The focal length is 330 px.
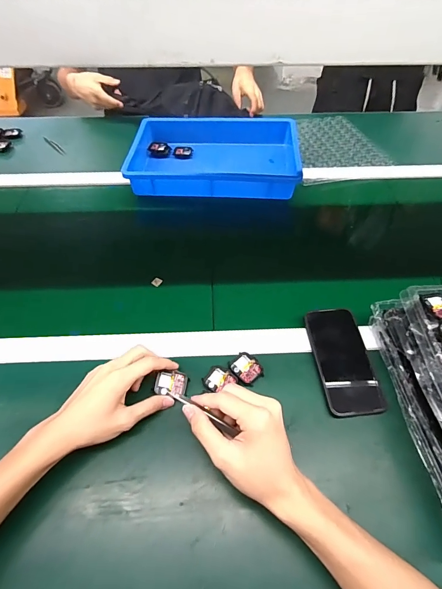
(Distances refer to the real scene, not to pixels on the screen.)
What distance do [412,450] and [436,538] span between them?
9.0cm

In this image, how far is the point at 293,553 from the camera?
14.10 inches

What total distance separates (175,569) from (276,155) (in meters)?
0.798

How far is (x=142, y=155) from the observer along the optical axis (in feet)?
2.614

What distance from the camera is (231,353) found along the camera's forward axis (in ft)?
1.613

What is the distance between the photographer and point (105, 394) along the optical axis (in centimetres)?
39.4

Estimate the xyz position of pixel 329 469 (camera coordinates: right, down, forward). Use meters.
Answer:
(0.134, 0.217, 0.411)

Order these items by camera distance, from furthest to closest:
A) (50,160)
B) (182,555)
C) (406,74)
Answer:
1. (406,74)
2. (50,160)
3. (182,555)

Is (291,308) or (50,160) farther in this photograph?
(50,160)

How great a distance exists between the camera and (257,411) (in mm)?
337

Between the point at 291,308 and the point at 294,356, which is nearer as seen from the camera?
the point at 294,356

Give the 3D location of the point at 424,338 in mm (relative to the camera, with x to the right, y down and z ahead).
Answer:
(258, 56, 419)

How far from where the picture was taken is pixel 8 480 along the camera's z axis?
0.335m

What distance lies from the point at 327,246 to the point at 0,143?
46.50 inches

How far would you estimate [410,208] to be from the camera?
1.204 meters

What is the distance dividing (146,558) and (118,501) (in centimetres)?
6.7

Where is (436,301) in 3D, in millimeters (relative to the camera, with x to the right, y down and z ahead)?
(288, 9, 443)

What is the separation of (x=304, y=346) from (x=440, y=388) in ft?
0.573

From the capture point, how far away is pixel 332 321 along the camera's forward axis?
50.5cm

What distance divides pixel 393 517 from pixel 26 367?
20.09 inches

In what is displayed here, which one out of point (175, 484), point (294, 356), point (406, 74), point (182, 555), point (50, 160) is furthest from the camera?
point (406, 74)

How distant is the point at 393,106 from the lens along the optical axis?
1204 millimetres

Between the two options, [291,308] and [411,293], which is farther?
[291,308]
